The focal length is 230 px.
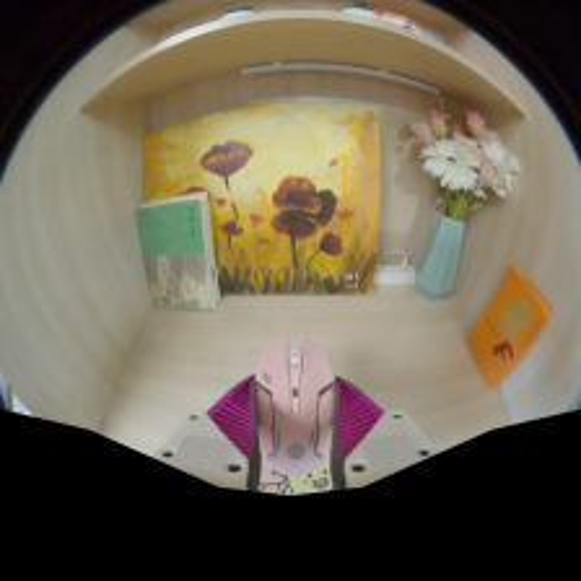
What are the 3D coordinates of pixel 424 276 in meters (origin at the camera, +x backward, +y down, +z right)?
(-0.431, -0.029, 0.288)

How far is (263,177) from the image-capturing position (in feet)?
1.255

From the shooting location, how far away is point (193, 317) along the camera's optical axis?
1.497 ft

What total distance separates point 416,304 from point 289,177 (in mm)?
376

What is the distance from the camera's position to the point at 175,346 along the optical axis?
0.395 meters

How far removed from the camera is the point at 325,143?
1.129 ft

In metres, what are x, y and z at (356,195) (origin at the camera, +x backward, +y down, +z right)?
(-0.384, -0.174, 0.122)

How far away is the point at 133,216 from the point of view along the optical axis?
37.8 centimetres

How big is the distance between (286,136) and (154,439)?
1.834 ft

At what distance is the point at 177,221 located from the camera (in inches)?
15.32

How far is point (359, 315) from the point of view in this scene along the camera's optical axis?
440 mm

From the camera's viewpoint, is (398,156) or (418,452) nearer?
(418,452)

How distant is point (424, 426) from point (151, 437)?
417 mm

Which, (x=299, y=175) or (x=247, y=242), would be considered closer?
(x=299, y=175)

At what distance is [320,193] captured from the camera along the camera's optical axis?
38.8 centimetres

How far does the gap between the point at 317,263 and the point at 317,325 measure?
0.406ft

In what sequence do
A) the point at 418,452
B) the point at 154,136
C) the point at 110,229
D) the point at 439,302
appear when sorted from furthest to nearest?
1. the point at 439,302
2. the point at 154,136
3. the point at 110,229
4. the point at 418,452

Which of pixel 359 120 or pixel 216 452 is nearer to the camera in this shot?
pixel 216 452

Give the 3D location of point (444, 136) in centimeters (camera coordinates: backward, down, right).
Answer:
(-25.6, -27.6, 27.6)

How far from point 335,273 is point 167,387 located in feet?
1.279

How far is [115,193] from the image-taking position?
302 mm

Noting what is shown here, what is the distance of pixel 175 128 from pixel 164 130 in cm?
2.9

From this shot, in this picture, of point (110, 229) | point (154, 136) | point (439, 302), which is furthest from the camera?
point (439, 302)
